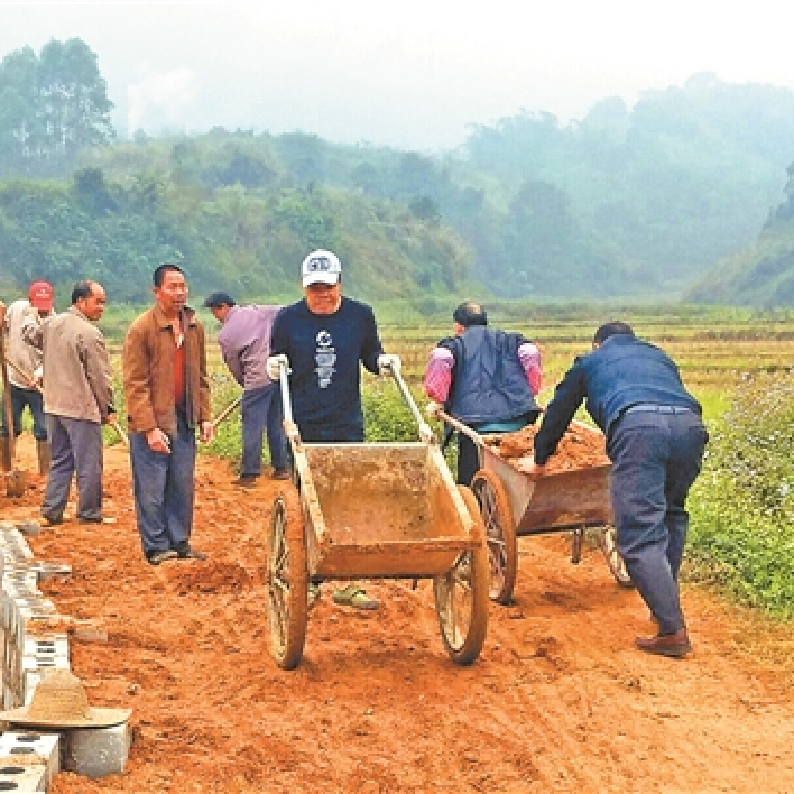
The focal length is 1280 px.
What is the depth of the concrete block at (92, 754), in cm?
435.5
